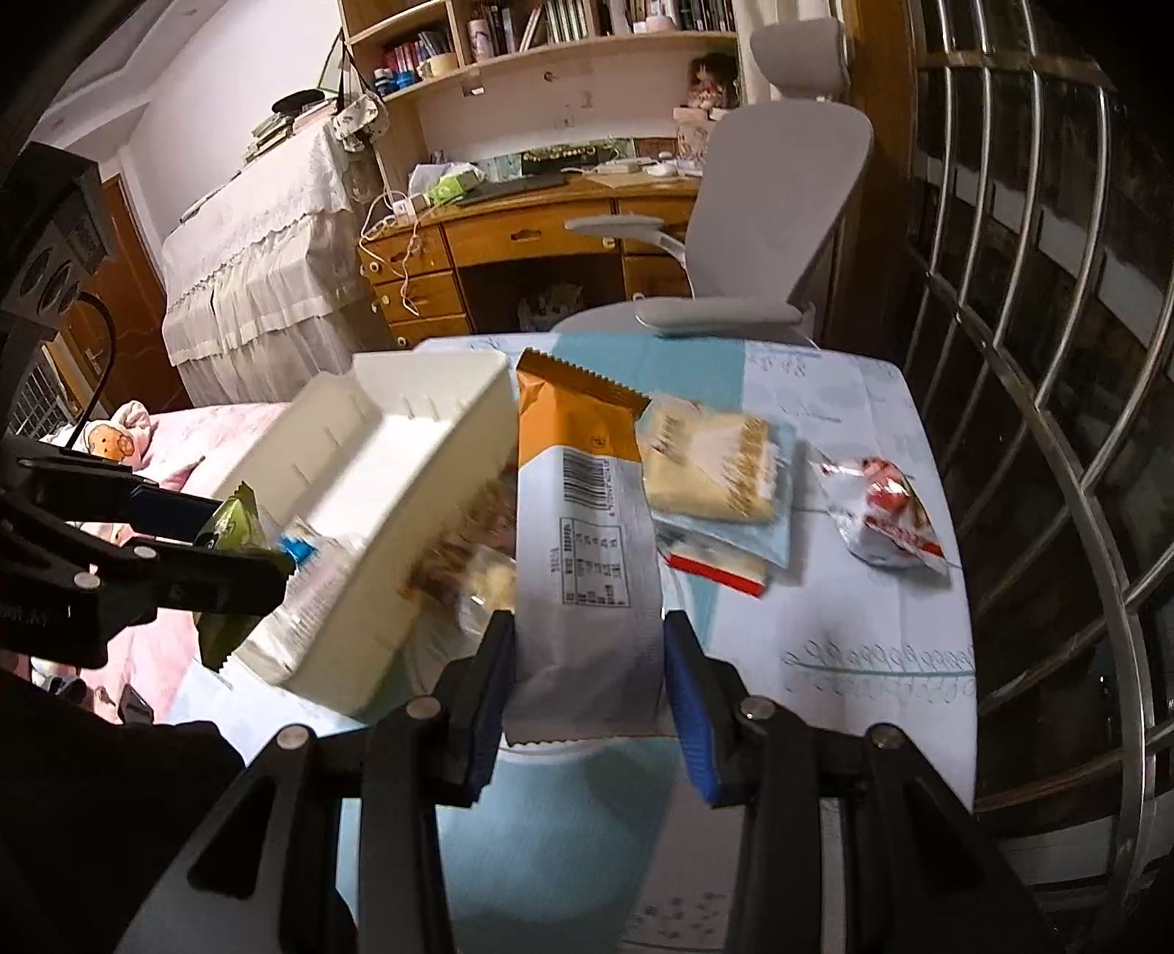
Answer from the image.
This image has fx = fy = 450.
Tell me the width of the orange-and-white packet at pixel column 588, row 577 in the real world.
3.7 centimetres

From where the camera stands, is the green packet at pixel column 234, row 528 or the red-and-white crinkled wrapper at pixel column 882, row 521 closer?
the green packet

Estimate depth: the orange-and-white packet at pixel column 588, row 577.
10.9 centimetres

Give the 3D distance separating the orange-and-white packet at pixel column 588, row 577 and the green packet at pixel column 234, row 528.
11.1 centimetres

